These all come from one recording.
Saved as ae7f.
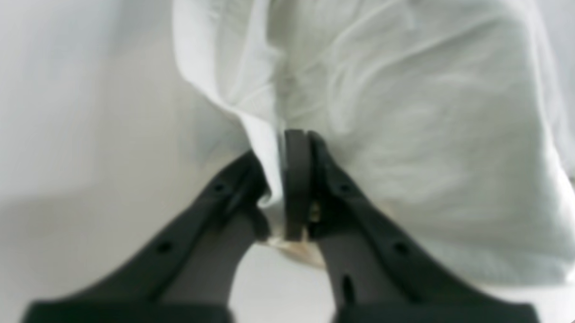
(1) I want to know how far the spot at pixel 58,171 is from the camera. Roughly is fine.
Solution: Approximately 0.09 metres.
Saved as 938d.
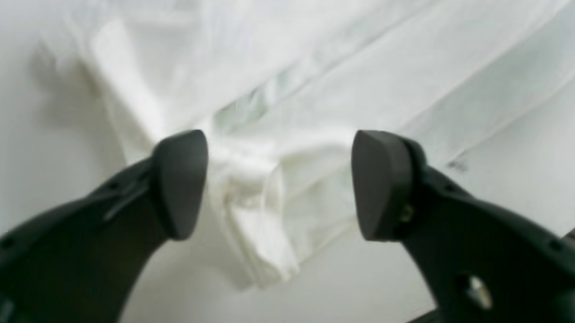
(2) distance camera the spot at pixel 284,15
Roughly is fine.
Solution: Approximately 0.17 metres.
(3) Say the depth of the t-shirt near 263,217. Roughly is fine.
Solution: Approximately 0.18 metres.
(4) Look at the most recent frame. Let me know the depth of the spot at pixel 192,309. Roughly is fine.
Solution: Approximately 0.19 metres.
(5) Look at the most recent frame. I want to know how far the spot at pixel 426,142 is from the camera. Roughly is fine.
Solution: Approximately 0.18 metres.
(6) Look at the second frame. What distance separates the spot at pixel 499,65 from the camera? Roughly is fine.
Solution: Approximately 0.17 metres.
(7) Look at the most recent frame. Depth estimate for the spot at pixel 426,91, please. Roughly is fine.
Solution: Approximately 0.17 metres.
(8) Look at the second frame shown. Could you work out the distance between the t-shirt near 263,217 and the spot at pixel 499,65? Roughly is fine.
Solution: Approximately 0.19 metres.
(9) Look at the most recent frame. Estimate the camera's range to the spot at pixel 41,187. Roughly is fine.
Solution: Approximately 0.18 metres.
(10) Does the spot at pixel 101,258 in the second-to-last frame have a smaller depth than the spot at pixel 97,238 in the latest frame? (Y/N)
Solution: N.
